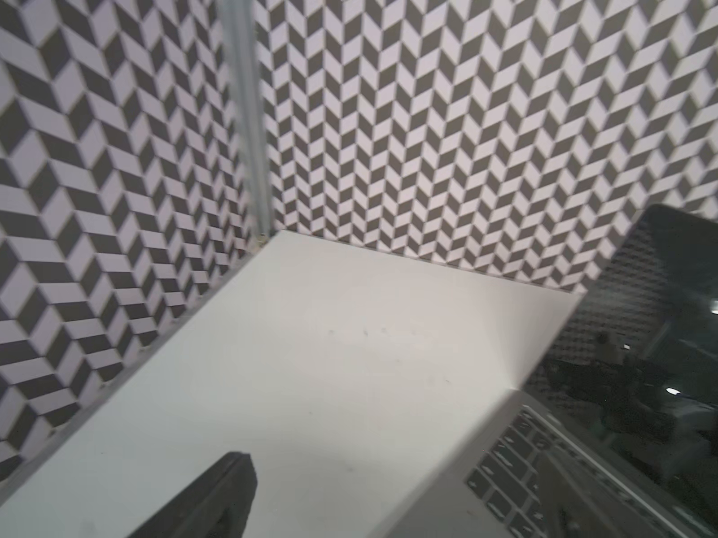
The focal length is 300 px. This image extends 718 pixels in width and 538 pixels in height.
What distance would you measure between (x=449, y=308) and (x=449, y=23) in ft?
1.077

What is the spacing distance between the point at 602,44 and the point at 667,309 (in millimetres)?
282

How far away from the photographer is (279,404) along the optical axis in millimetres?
285

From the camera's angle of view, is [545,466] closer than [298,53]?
Yes

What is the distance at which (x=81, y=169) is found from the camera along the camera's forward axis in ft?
0.889

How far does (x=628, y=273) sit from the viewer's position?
26.4 cm

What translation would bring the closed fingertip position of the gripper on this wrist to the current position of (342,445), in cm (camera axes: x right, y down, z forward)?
(-1.7, 9.2, 16.6)

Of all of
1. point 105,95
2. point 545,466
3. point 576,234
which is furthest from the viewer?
point 576,234

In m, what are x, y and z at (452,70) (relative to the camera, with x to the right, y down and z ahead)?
(0.118, -0.233, 0.383)

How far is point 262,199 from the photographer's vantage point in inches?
20.28

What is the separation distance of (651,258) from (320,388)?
1.037ft

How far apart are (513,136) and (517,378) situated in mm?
294

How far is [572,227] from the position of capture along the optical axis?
45.5 cm

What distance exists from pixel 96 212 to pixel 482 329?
1.451 feet

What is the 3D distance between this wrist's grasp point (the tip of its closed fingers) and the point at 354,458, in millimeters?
185

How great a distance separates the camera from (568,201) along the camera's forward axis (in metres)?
0.436

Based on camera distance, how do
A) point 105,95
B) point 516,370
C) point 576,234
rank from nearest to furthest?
point 105,95 → point 516,370 → point 576,234

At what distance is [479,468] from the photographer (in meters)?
0.248

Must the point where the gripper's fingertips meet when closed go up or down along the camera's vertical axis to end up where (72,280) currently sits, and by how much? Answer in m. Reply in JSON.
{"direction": "up", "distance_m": 0.043}

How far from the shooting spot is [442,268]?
1.627 ft

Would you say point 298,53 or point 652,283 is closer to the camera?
point 652,283

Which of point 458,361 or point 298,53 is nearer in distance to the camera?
point 458,361

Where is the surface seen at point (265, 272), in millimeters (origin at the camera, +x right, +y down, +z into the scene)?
(-136, 6, 446)

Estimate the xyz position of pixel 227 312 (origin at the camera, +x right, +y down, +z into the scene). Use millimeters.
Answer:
(-163, 52, 377)

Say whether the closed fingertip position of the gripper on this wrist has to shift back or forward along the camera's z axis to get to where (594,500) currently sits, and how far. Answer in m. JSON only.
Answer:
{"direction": "back", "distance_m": 0.032}

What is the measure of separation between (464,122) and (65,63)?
41.0cm

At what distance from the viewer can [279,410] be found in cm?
28.2
